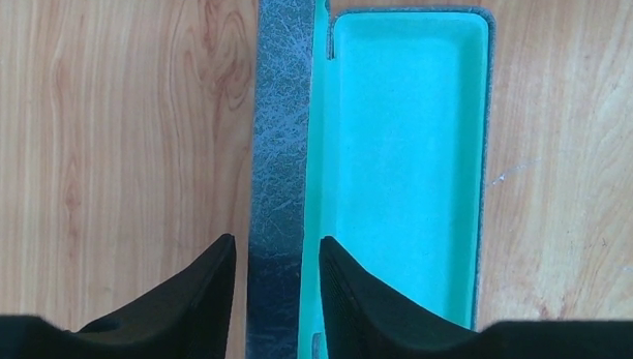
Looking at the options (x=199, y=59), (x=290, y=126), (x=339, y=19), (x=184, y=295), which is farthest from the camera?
(x=199, y=59)

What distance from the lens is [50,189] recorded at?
8.81 inches

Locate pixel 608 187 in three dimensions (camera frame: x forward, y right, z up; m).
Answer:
(0.203, 0.125, -0.004)

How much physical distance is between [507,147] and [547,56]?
42mm

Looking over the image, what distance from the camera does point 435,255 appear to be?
20.8 centimetres

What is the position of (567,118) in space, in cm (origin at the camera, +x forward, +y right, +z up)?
(20.2, 10.8, 2.6)

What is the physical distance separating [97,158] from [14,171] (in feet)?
0.163

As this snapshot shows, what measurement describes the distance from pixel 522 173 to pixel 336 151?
82 mm

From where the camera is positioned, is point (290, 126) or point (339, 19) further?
point (339, 19)

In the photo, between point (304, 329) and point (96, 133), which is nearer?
point (304, 329)

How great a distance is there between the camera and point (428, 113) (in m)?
0.204

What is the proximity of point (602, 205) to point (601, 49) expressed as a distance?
6.7 cm

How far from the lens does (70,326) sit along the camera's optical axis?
0.227 m

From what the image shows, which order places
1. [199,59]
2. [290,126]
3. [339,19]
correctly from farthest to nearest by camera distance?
[199,59] → [339,19] → [290,126]

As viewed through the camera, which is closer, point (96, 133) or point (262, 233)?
point (262, 233)

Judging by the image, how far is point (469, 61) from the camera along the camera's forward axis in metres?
0.197

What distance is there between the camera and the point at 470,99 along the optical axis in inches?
7.86

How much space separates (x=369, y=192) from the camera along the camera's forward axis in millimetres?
208

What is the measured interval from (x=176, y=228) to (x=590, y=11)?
0.210 meters

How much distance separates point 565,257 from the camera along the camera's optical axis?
0.674ft

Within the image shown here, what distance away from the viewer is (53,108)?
0.221 meters

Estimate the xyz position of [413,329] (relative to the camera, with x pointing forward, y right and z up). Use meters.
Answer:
(0.073, 0.015, -0.024)

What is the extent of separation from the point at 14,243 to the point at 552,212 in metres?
0.269
